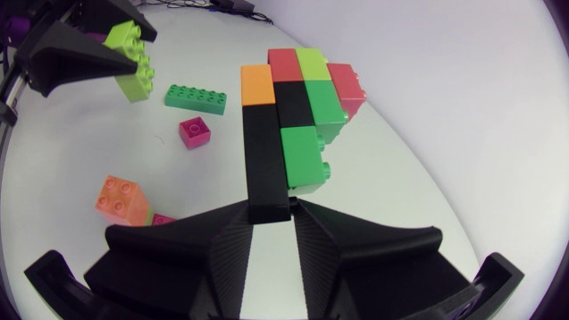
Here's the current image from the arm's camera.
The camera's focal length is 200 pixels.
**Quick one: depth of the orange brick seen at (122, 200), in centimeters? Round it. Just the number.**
11

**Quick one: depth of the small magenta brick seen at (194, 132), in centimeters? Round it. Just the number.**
23

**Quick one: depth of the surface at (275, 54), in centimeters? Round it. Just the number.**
14

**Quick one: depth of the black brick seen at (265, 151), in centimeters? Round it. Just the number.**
12

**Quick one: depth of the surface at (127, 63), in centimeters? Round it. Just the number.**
9

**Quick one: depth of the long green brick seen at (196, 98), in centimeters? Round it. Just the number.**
27

